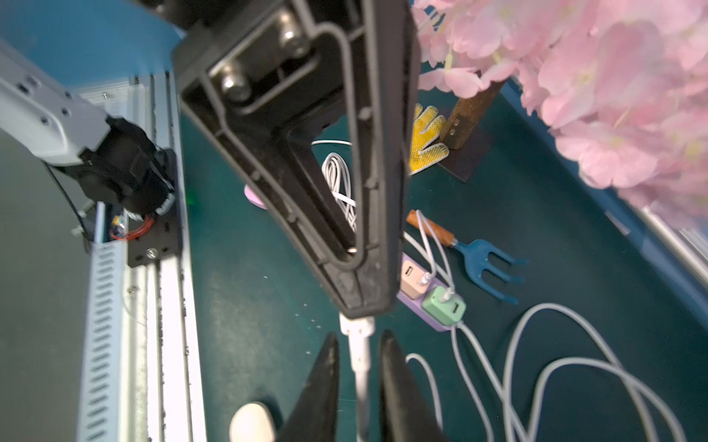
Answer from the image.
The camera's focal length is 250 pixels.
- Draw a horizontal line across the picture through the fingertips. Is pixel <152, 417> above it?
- no
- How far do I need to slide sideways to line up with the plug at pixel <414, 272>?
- 78 millimetres right
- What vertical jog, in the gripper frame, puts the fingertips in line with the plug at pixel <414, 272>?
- 132 millimetres down
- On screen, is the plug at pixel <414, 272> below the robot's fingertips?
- no
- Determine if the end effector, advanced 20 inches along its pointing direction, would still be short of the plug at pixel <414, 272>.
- no
